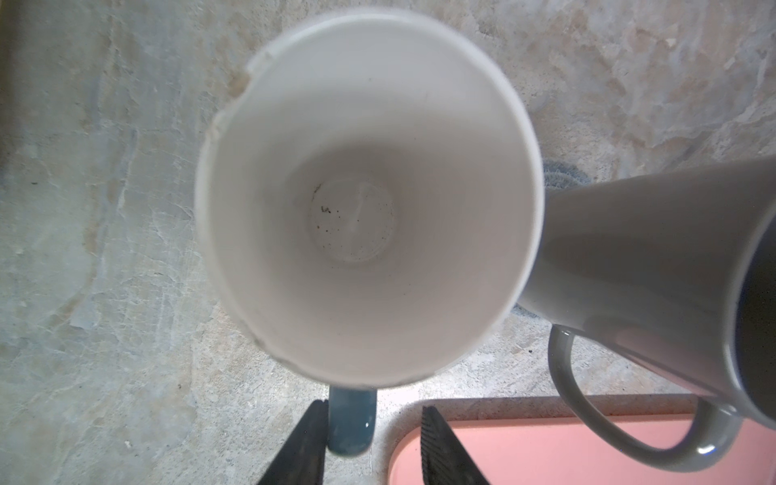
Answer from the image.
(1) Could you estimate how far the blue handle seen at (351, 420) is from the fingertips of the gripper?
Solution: Close to 1.7 centimetres.
